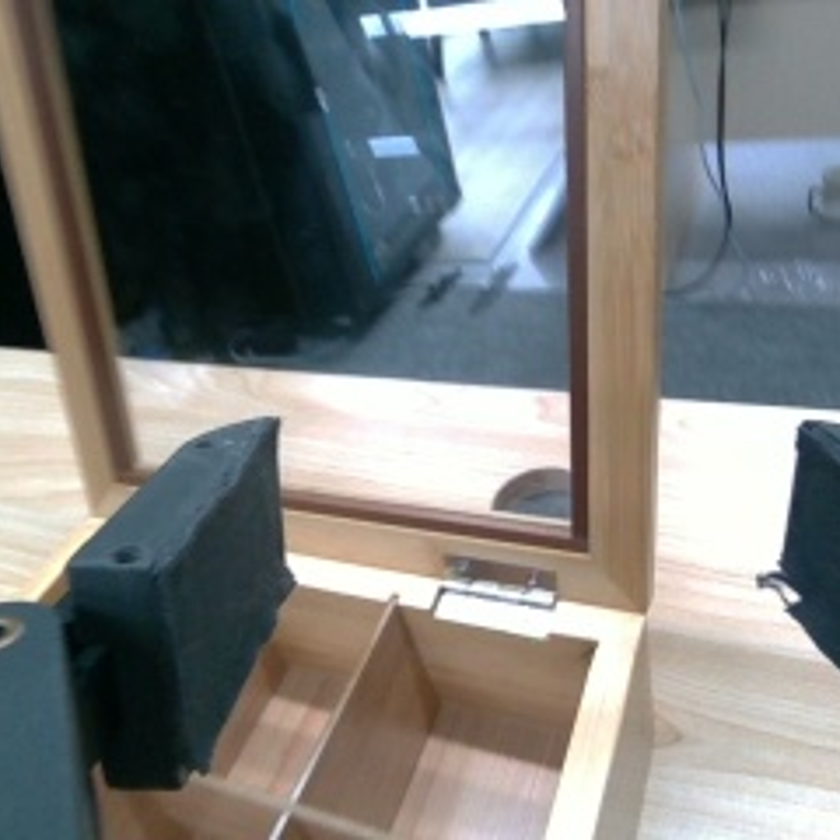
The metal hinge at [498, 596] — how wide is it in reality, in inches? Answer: My estimate is 0.8 inches.
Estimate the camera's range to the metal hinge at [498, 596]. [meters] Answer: 0.243 meters, roughly.
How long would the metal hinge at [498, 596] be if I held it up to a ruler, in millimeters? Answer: That's around 38 millimeters.
